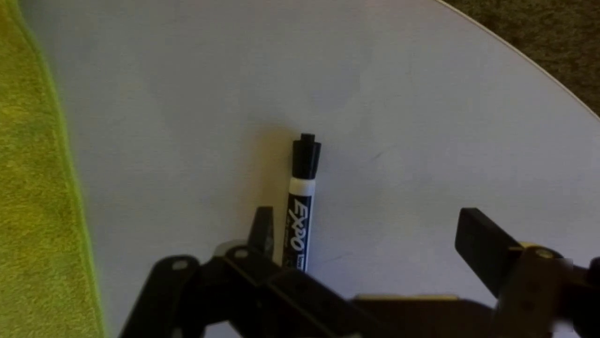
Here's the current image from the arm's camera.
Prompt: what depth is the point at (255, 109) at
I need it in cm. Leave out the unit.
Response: 22.4

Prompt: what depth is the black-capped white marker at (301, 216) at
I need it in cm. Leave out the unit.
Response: 22.1

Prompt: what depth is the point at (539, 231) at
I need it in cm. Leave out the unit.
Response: 25.4

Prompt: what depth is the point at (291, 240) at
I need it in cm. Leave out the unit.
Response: 22.6

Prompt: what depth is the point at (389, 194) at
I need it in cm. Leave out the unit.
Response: 24.1

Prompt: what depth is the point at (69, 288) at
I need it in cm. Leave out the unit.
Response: 23.5

